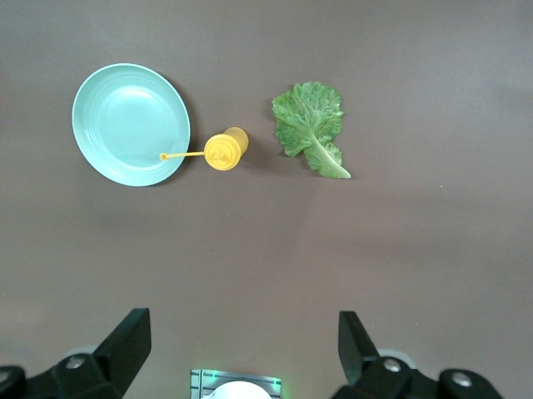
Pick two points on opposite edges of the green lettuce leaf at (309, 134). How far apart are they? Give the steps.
Real size ≈ 13.9 cm
Edge pixels: (304, 83), (314, 169)
Size in pixels = sqrt((314 - 304)^2 + (169 - 83)^2) = 87 px
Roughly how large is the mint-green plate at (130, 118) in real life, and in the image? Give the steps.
Real size ≈ 19.8 cm
Edge pixels: (131, 64), (131, 185)
Size in pixels = 185 - 64 = 121 px
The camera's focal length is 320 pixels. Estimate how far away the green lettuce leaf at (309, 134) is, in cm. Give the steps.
Distance = focal length * real size / size in pixels = 320 * 13.9 / 87 = 51.1 cm
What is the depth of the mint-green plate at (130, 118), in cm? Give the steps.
Distance = focal length * real size / size in pixels = 320 * 19.8 / 121 = 52.4 cm
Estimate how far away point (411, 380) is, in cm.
9.9
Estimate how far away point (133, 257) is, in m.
0.63
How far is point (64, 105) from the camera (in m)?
0.55
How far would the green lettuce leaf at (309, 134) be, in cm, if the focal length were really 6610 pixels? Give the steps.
Distance = focal length * real size / size in pixels = 6610 * 13.9 / 87 = 1056.1 cm
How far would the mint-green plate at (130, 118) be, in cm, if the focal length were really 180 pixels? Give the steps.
Distance = focal length * real size / size in pixels = 180 * 19.8 / 121 = 29.5 cm
